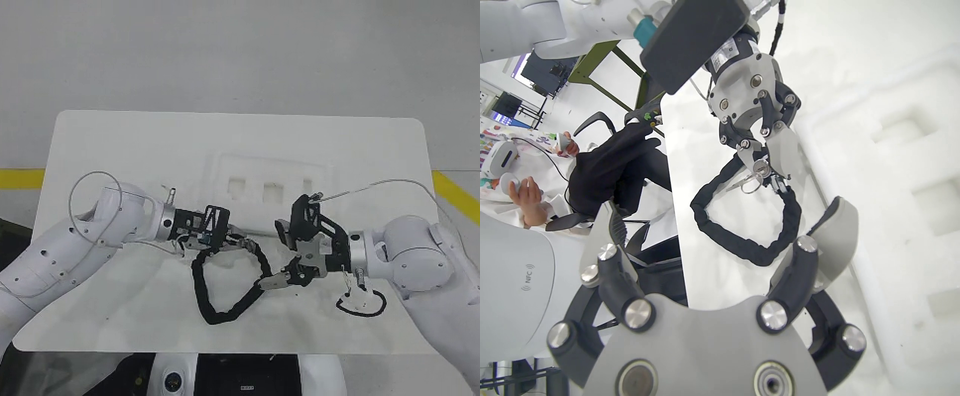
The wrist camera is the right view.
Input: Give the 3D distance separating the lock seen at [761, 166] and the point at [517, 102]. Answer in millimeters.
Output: Roughly 6411 millimeters in a straight line.
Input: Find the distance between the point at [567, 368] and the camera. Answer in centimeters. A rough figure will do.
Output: I'd say 5 centimeters.
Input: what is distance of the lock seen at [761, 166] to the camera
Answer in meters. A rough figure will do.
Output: That's 0.18 meters.
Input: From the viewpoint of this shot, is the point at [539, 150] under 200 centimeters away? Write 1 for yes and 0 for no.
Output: 1
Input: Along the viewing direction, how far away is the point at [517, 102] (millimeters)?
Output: It's roughly 3960 millimeters from the lens.
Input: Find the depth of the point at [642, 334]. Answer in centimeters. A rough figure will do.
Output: Somewhere near 5 centimeters.
